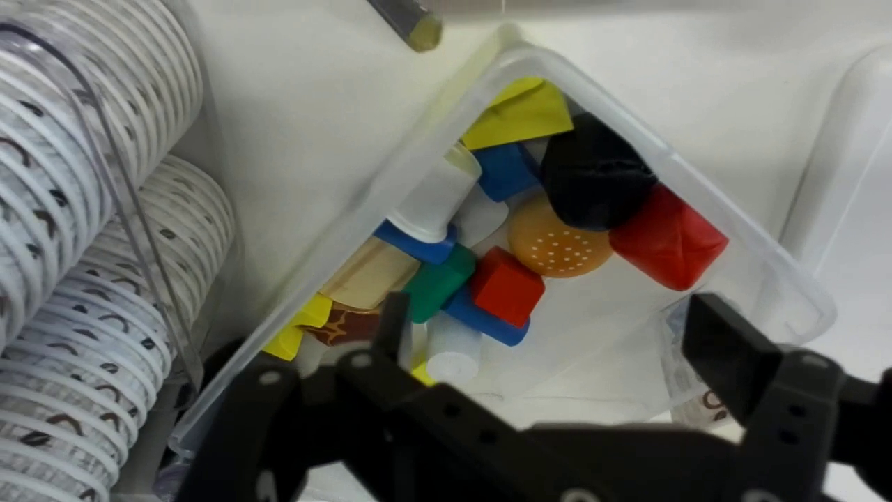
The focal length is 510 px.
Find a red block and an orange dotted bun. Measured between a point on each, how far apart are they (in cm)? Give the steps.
Red block: pixel (506, 286), depth ~ 33.5 cm
Orange dotted bun: pixel (562, 252), depth ~ 31.6 cm
Difference across the image ~ 4.0 cm
Depth difference = 33.5 - 31.6 = 1.9 cm
Straight-line distance = sqrt(difference across the image**2 + depth difference**2) = sqrt(4.0**2 + 1.9**2) = 4.4 cm
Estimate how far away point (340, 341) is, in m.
0.401
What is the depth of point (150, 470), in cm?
35.2
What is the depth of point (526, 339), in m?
0.426
